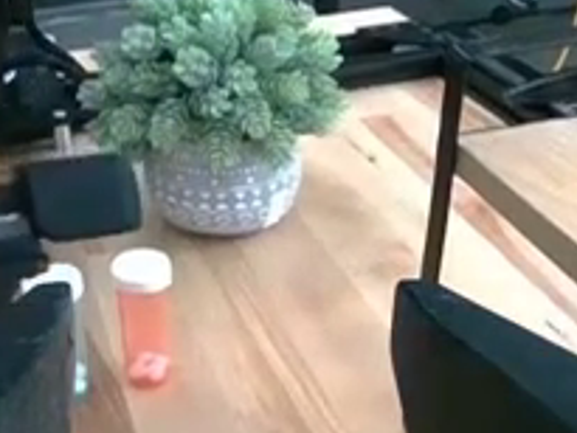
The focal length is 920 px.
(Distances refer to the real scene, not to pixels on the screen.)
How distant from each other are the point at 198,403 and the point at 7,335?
1.118ft

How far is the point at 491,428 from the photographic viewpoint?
86 millimetres

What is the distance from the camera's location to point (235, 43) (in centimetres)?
48.3

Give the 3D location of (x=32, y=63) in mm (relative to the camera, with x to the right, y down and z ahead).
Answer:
(-194, -116, 666)

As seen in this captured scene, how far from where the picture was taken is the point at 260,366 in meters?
0.44

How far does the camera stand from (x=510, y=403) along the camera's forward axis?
0.268 ft

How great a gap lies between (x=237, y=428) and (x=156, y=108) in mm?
176

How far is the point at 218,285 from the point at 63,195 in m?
0.20

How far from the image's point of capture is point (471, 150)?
1.029ft

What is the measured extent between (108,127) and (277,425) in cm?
19.5

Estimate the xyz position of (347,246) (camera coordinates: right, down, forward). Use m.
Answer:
(0.031, 0.016, 0.534)

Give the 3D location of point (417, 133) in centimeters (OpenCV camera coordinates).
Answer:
(8.9, -6.0, 66.6)

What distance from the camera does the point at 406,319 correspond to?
10.4cm

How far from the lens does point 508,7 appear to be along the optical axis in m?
3.32

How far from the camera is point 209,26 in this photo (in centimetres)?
48.0

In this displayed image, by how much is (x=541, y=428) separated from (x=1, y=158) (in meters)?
0.60

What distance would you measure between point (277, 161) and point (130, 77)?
0.09 m

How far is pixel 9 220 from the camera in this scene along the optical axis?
304 millimetres
